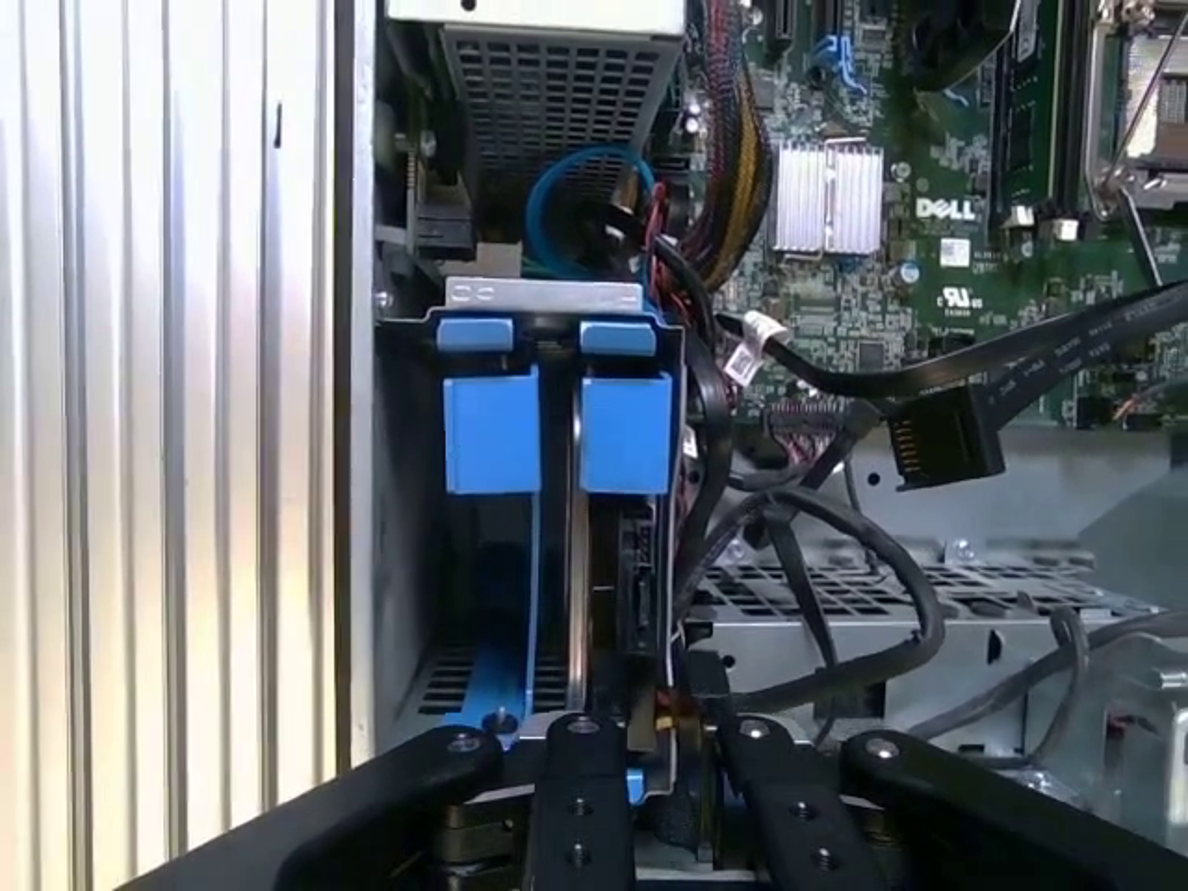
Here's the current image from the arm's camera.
Ranking the disk and the black flat connector by depth, the farther comes out as the disk.
